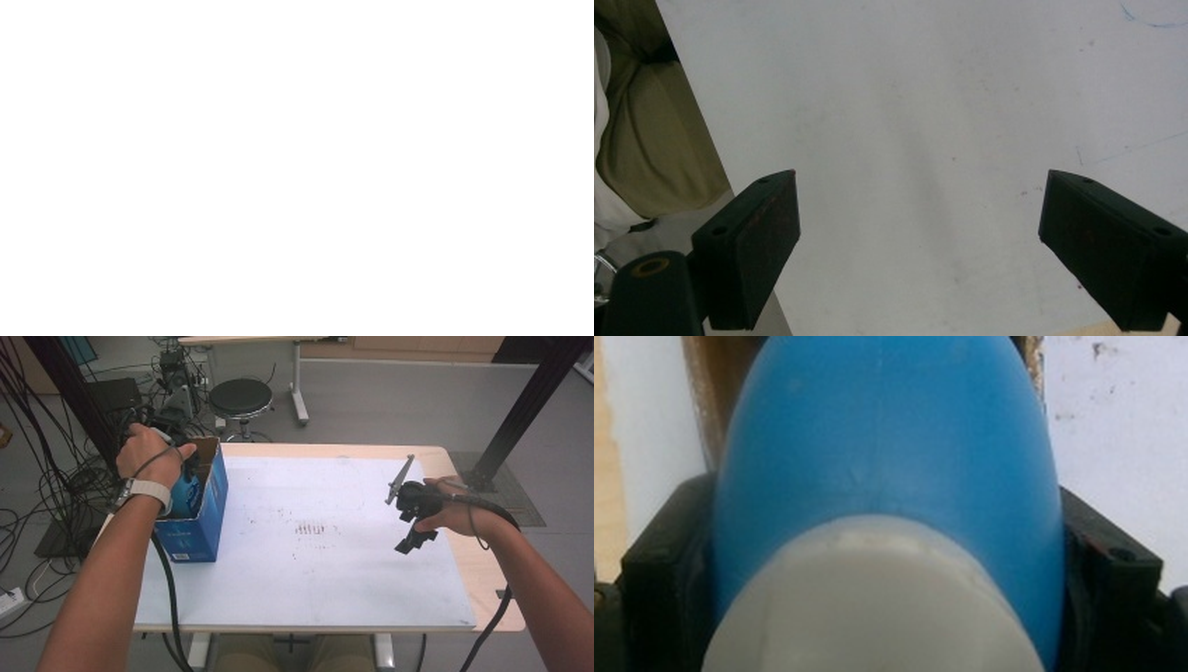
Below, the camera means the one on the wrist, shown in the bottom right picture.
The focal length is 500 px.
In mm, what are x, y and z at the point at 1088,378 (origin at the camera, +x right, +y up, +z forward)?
(110, 72, 296)

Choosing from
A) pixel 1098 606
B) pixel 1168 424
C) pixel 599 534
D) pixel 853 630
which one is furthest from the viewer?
pixel 599 534

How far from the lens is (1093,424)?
0.986 feet

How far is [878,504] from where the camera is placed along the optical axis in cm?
7.2

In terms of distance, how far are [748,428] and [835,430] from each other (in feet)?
0.053

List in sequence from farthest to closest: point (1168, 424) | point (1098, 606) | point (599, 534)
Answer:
point (599, 534) → point (1168, 424) → point (1098, 606)

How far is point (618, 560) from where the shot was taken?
0.346m

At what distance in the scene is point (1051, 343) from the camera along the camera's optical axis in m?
0.293

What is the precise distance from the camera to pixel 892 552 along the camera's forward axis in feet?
0.202

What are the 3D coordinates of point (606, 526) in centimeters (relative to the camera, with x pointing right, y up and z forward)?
(-21.0, -1.8, 34.1)

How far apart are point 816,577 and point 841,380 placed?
0.110ft

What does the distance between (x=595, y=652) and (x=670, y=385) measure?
0.287 metres

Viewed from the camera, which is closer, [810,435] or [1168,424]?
[810,435]

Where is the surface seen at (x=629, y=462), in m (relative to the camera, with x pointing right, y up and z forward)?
(-0.179, 0.028, 0.317)

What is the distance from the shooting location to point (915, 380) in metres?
0.079

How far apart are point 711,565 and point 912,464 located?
0.121 feet

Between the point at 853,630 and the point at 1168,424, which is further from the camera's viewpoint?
the point at 1168,424

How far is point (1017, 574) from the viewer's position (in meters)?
0.079

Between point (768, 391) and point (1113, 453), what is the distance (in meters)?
0.267

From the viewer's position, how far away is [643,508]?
0.324 m

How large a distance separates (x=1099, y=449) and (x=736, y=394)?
0.220 metres

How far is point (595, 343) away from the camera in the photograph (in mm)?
315

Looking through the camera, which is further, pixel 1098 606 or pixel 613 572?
pixel 613 572
